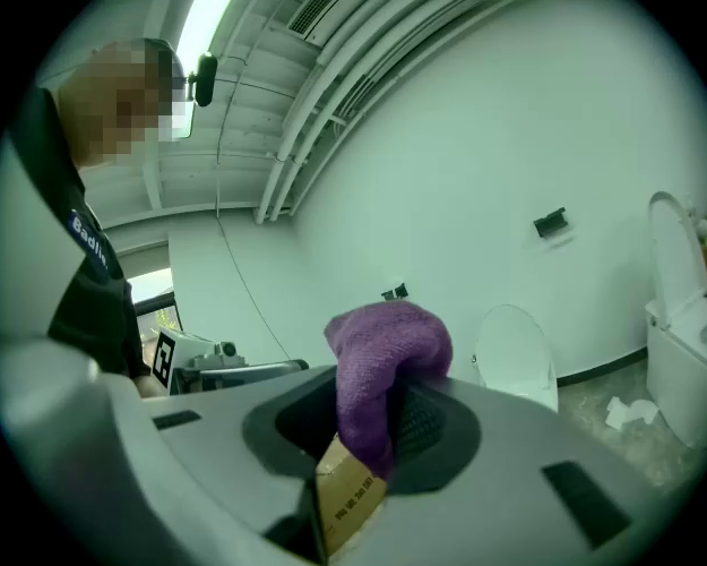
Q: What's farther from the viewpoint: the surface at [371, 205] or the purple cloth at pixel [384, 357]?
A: the surface at [371, 205]
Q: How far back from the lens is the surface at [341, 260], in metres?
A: about 1.744 metres
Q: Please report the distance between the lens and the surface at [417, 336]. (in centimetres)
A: about 7.7 centimetres
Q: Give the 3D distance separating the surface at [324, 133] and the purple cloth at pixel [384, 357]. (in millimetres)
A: about 2181 millimetres
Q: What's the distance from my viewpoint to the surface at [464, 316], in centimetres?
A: about 101.2 centimetres
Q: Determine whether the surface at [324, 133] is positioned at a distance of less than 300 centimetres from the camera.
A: yes
